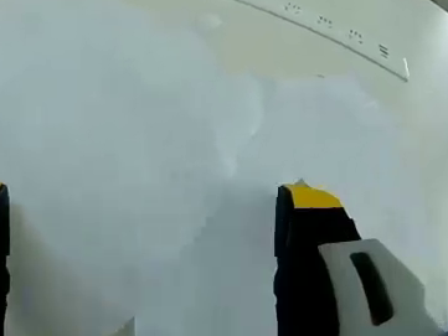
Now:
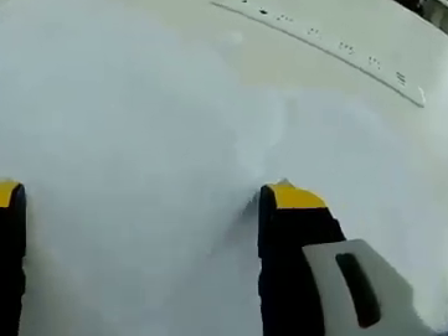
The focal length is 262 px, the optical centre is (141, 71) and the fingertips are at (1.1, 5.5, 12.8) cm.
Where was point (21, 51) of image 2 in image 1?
[3, 52]
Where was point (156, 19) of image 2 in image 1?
[133, 7]
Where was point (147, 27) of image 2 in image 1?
[124, 17]
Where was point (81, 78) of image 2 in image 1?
[61, 75]
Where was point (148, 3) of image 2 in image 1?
out of view
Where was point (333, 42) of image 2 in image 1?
[311, 17]
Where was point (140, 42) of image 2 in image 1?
[118, 33]
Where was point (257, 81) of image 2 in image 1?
[234, 64]
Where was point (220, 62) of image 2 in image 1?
[197, 47]
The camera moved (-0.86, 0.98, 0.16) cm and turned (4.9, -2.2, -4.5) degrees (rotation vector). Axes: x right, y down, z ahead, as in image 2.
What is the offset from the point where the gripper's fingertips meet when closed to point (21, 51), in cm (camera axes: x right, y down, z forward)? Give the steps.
Same point in image 1: (3, 52)
Lens distortion: too large to triangulate
Estimated depth ~ 22.5 cm
Right of the camera ~ -11.2 cm
Down from the camera ~ -1.9 cm
From the fingertips = (right, down, depth) - fingertips = (-11.2, -1.9, 22.5) - (1.1, 5.5, 12.8) = (-12.3, -7.4, 9.7) cm
Between the fingers? no
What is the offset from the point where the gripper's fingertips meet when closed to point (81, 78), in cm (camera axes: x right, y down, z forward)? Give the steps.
Same point in image 1: (61, 75)
Lens distortion: small
With the camera's turn undone = (61, 75) rotated by (-4.9, 2.2, 4.5) degrees = (71, 91)
Parallax in y = 91 - 78 = 13 px
Pixels from centre = 91 - 71 = 20 px
Depth = (focal length * move down - pixels from centre * move ahead) / parallax = (262 * 0.98 - 20 * 0.16) / 13 = (256.76 - 3.2) / 13 = 253.56 / 13 = 19.5 cm
Right of the camera = (x - centre x) * depth / focal length = (81 - 141) * 19.5 / 262 = -4.5 cm
Down from the camera = (y - centre y) * depth / focal length = (78 - 71) * 19.5 / 262 = 0.5 cm
From the fingertips = (right, down, depth) - fingertips = (-4.5, 0.5, 19.5) - (1.1, 5.5, 12.8) = (-5.6, -5.0, 6.7) cm
Between the fingers? no
